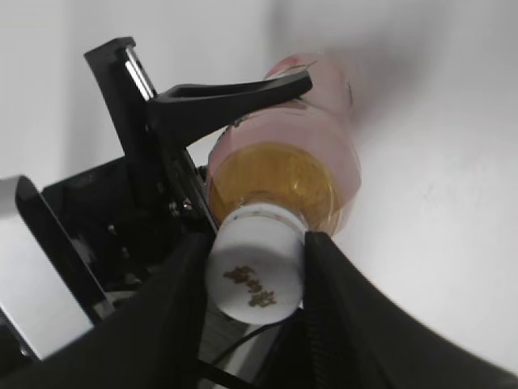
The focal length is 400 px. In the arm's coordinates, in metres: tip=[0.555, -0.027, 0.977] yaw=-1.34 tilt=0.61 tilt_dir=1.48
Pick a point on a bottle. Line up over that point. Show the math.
Bottle: at (282, 181)
Where the gripper would land: (257, 263)
Offset right in the picture ≈ -0.009 m, after correcting for the viewing angle (in raw pixels, the point is right of the landing spot)
Offset up in the picture ≈ 0.018 m
Picture right, in the arm's axes = (cos(yaw), sin(yaw)) = (cos(-1.34), sin(-1.34)) = (0.229, -0.973)
Picture up, in the arm's axes = (-sin(yaw), cos(yaw)) = (0.973, 0.229)
Move = offset right × picture right + offset up × picture up = -0.009 × (0.229, -0.973) + 0.018 × (0.973, 0.229) = (0.015, 0.013) m
Target = tip + move = (0.555, -0.027) + (0.015, 0.013) = (0.570, -0.014) m
Length of the move = √(0.015² + 0.013²) = 0.01985 m
Lined up before the move (within 0.02 m)? 0.01985 < 0.02, so yes
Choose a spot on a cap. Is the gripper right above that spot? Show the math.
Cap: at (254, 274)
Where the gripper would land: (257, 263)
Offset right in the picture ≈ 0.002 m
Offset up in the picture ≈ -0.001 m
Picture right, in the arm's axes = (cos(yaw), sin(yaw)) = (cos(-1.34), sin(-1.34)) = (0.229, -0.973)
Picture up, in the arm's axes = (-sin(yaw), cos(yaw)) = (0.973, 0.229)
Move = offset right × picture right + offset up × picture up = 0.002 × (0.229, -0.973) + (-0.001) × (0.973, 0.229) = (-0.001, -0.002) m
Target = tip + move = (0.555, -0.027) + (-0.001, -0.002) = (0.554, -0.029) m
Length of the move = √((-0.001)² + (-0.002)²) = 0.002 m
Lined up (within 0.02 m)? 0.002 < 0.02, so yes
